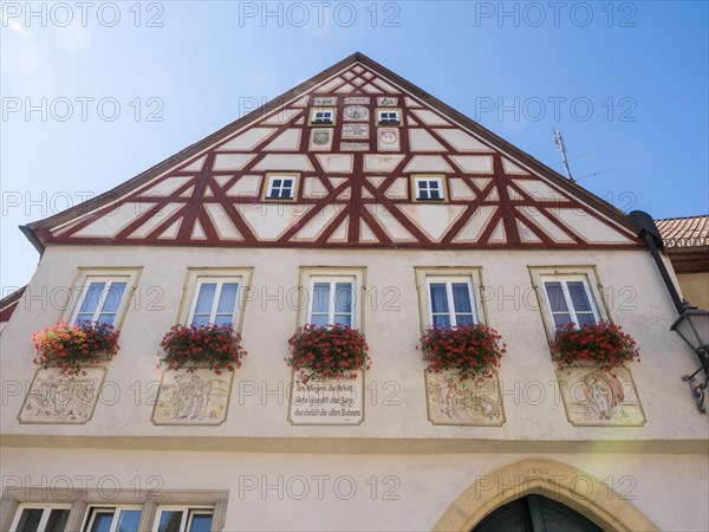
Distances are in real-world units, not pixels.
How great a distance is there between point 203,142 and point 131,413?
575cm

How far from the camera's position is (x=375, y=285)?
8.12 m

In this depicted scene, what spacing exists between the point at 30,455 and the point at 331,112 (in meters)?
8.42

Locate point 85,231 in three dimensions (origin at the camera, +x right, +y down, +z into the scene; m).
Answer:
(-4.62, -0.60, 8.99)

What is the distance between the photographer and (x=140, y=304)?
7.98 meters

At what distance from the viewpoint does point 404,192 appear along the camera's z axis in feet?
31.5

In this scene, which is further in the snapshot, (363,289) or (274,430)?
(363,289)

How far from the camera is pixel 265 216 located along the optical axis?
9.20 meters

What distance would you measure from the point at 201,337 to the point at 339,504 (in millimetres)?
2822

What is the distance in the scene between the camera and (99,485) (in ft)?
21.6

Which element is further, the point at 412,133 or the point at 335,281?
the point at 412,133

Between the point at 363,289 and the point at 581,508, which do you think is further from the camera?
the point at 363,289

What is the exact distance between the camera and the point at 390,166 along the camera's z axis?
10.2m

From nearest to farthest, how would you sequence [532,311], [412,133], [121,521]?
[121,521]
[532,311]
[412,133]

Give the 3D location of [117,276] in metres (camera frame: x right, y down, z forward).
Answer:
(-3.82, 0.16, 8.44)

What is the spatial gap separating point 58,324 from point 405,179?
6.27 m

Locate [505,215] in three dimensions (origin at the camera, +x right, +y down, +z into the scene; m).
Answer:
(2.63, -0.88, 9.12)

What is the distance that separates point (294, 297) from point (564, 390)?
13.3 ft

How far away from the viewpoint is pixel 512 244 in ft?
28.3

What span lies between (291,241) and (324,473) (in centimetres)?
375

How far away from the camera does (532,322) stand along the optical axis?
25.1ft

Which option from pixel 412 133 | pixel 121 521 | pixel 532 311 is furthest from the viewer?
pixel 412 133

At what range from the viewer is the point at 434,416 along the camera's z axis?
6766 millimetres
